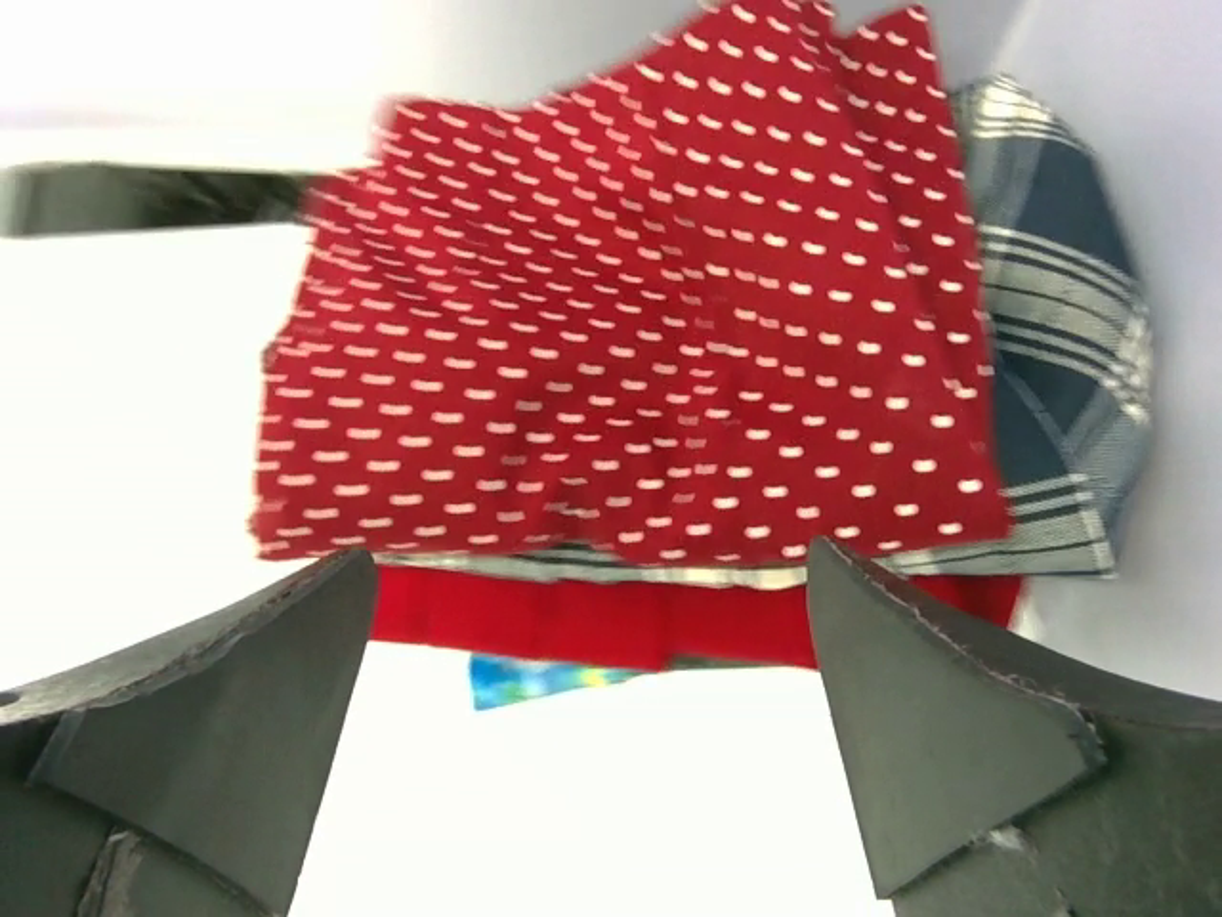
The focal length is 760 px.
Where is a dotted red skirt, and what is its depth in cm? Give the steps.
Location: (631, 325)
Edge pixels: (276, 340), (978, 256)
Size in the image = sqrt((978 - 276)^2 + (340 - 256)^2) = 707 px
Actual size: about 22.1 cm
Depth = focal length * actual size / size in the image = 760 * 22.1 / 707 = 23.8 cm
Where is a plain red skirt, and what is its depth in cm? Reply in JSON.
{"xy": [573, 621], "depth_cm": 30.2}
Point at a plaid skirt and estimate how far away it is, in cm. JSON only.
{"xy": [1070, 287], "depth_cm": 23.3}
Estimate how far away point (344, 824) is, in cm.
37.6
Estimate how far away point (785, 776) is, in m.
0.36
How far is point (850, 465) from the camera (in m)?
0.21
